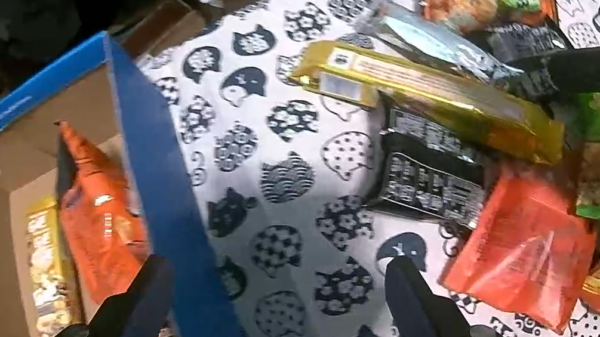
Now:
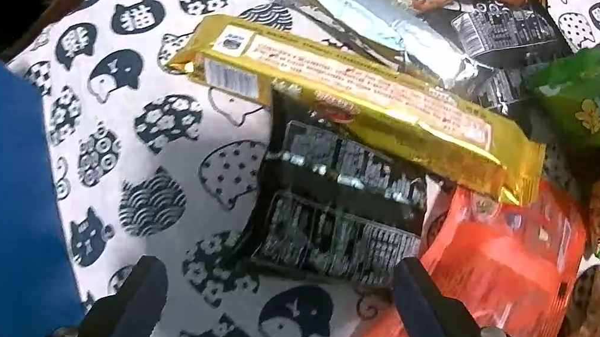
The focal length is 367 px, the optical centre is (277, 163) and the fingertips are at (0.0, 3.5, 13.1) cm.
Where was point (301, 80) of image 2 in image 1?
[394, 84]
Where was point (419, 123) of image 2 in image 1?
[476, 109]
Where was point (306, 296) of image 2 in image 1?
[407, 240]
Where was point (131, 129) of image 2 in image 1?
[264, 125]
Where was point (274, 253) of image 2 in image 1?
[394, 192]
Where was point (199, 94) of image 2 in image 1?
[313, 99]
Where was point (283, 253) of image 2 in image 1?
[400, 192]
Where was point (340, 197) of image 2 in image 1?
[430, 157]
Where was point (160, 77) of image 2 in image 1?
[281, 87]
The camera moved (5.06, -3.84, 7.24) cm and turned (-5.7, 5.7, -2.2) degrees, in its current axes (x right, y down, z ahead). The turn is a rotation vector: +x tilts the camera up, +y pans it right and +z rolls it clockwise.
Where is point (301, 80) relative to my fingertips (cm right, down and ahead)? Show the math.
In image 1: (394, 84)
Lens distortion: too large to triangulate
Depth ≈ 18.2 cm
Right of the camera = (x − centre x) × depth / focal length = (301 − 277) × 18.2 / 367 = 1.2 cm
Down from the camera = (y − centre y) × depth / focal length = (80 − 163) × 18.2 / 367 = -4.1 cm
Offset = (right, down, depth) − fingertips = (1.2, -4.1, 18.2) − (0.0, 3.5, 13.1) = (1.2, -7.6, 5.1) cm
If I closed now, would that point be between the fingertips? no
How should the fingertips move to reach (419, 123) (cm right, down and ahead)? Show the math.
In image 1: (476, 109)
Lens distortion: too large to triangulate
Depth ≈ 17.0 cm
Right of the camera ≈ 7.0 cm
Down from the camera ≈ -2.0 cm
Offset = (right, down, depth) − fingertips = (7.0, -2.0, 17.0) − (0.0, 3.5, 13.1) = (7.0, -5.5, 3.9) cm
If I closed now, would that point be between the fingertips? no
